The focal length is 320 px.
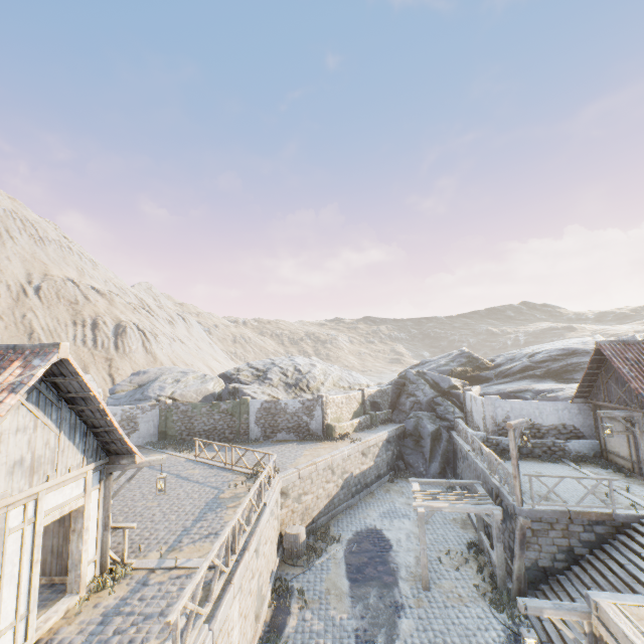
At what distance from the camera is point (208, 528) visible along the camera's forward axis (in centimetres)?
1109

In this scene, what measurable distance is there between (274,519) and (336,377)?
24052 millimetres

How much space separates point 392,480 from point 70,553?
66.6ft

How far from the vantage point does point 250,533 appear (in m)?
10.6

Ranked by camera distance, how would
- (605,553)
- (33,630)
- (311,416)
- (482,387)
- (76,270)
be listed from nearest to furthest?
(33,630) → (605,553) → (311,416) → (482,387) → (76,270)

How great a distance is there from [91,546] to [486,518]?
12973 mm

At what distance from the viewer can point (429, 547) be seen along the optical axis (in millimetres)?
15203

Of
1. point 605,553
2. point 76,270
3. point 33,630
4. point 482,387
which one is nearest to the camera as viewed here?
point 33,630

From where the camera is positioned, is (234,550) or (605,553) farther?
(605,553)

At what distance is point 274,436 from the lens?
24.2m

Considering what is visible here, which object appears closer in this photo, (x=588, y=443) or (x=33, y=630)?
(x=33, y=630)

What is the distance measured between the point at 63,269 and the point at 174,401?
58.1 metres

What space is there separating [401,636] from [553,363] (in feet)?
91.7

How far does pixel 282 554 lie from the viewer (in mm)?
15047

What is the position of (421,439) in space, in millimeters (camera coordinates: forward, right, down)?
(25781, 7936, 9386)

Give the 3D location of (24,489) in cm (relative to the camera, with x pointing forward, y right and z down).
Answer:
(650, -600, 338)

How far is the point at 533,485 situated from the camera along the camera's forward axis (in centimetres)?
1377

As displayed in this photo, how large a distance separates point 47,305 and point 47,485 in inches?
2259

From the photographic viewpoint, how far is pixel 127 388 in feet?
95.6

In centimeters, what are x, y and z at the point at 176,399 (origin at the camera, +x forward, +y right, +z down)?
(2667, -1204, 646)

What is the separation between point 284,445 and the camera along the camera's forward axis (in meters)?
22.5

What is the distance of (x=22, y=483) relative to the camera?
6.46 metres

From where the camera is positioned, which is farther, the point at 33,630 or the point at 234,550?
the point at 234,550
